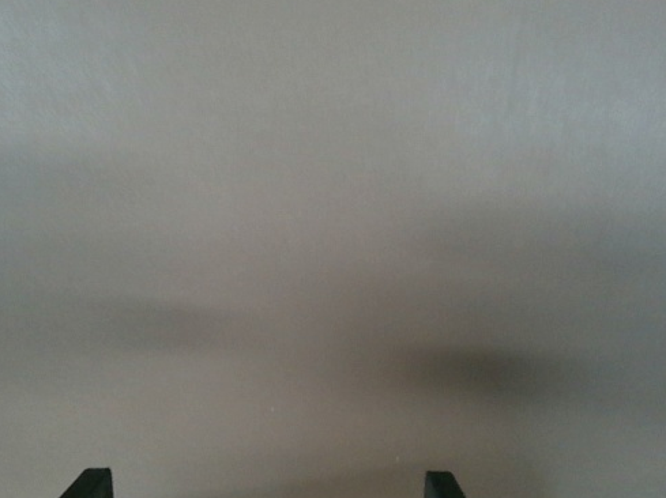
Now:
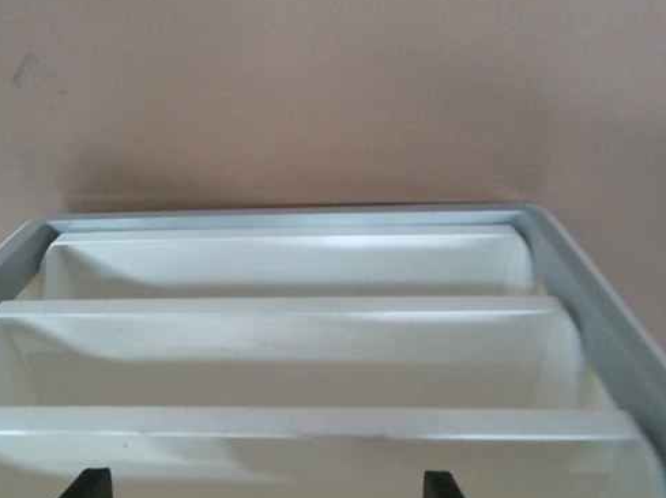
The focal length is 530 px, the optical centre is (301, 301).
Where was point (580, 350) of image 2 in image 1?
out of view
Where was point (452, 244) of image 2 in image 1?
out of view
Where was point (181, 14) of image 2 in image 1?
[309, 496]
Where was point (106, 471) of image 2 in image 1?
on the gripper
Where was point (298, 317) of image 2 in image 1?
out of view
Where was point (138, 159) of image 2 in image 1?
out of view
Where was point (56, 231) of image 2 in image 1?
out of view
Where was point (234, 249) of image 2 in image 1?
out of view
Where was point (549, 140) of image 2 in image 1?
out of view
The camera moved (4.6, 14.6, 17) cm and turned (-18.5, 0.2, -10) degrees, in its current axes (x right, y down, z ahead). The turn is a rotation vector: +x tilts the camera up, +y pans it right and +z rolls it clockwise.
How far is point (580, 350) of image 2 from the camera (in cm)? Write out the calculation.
In image 1: out of view, so can't triangulate
Estimated depth ≈ 20.9 cm
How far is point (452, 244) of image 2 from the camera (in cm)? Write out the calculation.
In image 1: out of view, so can't triangulate
Estimated depth ≈ 27.7 cm
